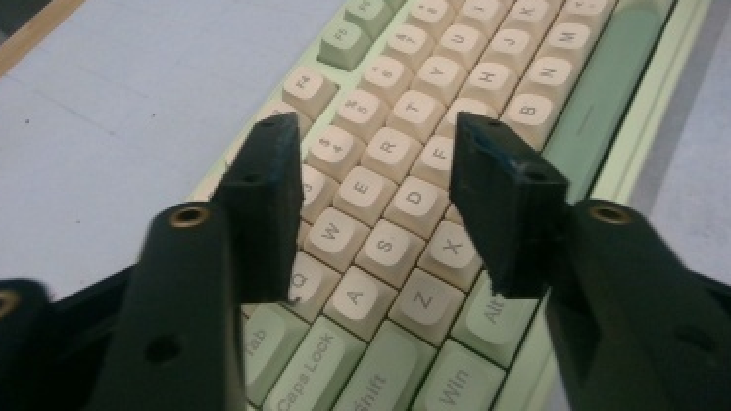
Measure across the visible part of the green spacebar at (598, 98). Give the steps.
Real span ~ 1.8 cm
Opposite edges: (575, 88), (624, 111)
Span in the image = sqrt((624 - 575)**2 + (111 - 88)**2) = 54 px
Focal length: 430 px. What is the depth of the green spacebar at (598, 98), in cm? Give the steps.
Distance = focal length * real span / span in the image = 430 * 1.8 / 54 = 14.3 cm
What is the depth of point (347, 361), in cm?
12.4
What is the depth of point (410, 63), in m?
0.17
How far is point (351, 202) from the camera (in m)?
0.15
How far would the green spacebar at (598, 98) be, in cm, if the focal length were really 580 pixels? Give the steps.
Distance = focal length * real span / span in the image = 580 * 1.8 / 54 = 19.3 cm
